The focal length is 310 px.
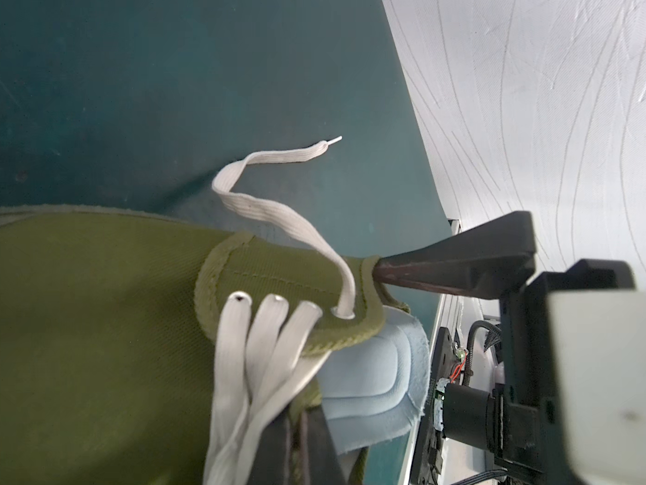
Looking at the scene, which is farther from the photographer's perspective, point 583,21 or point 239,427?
point 583,21

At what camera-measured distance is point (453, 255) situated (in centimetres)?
14.4

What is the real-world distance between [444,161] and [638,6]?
24.5cm

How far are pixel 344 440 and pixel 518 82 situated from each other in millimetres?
468

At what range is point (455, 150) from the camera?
51.1cm

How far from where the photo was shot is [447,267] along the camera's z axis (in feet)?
0.477

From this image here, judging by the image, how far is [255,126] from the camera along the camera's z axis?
18.6 centimetres

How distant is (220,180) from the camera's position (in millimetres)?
160

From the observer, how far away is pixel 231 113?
0.561 ft

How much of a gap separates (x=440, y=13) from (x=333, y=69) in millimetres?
232

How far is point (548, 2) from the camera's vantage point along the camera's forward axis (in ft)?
1.173

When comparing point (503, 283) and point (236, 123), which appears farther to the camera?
point (236, 123)

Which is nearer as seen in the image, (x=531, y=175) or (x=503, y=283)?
(x=503, y=283)

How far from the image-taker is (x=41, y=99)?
0.329 feet

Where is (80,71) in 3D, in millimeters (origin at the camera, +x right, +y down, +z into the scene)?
(-95, -63, 110)

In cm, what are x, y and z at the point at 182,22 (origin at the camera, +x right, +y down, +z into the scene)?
(-7.1, -10.4, 14.7)
